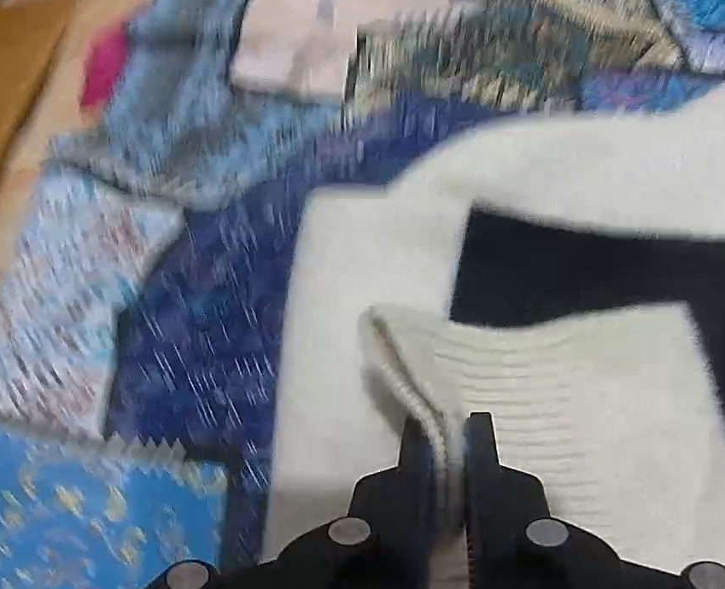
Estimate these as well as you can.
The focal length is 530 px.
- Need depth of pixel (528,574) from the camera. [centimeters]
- Looks like 6.7 centimeters.
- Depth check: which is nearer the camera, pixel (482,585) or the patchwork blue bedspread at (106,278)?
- Should be pixel (482,585).
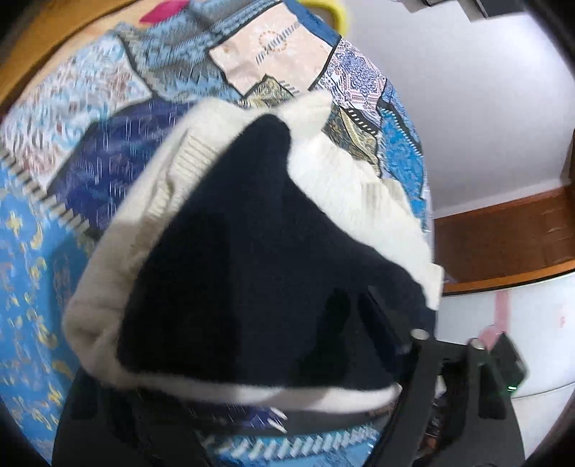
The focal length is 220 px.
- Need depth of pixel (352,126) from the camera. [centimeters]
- Looks like 33.8 centimeters.
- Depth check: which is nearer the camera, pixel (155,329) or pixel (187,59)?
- Should be pixel (155,329).
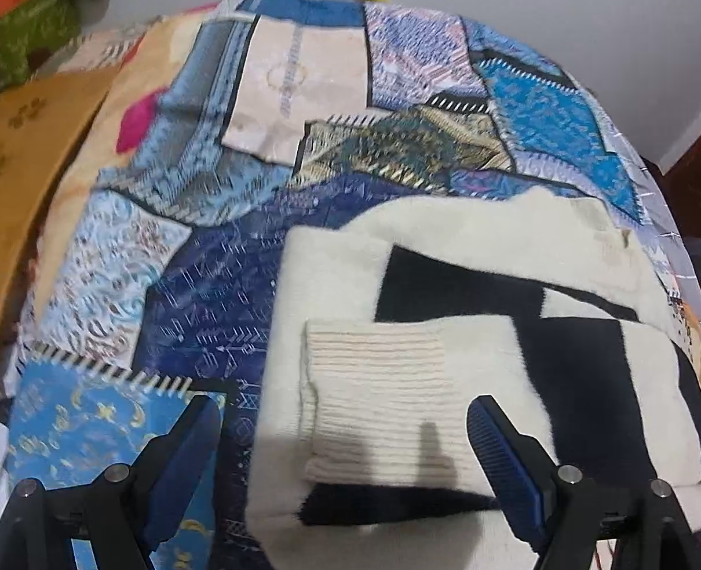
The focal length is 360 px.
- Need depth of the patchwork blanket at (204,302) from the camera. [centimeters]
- Looks like 22.5 centimeters.
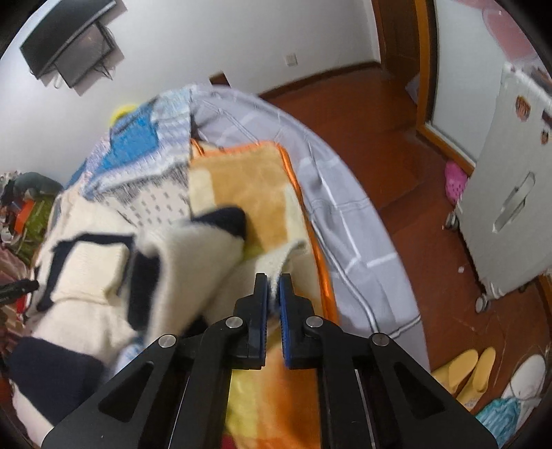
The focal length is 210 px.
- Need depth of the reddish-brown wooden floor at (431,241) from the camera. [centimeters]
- Looks like 63.7 centimeters.
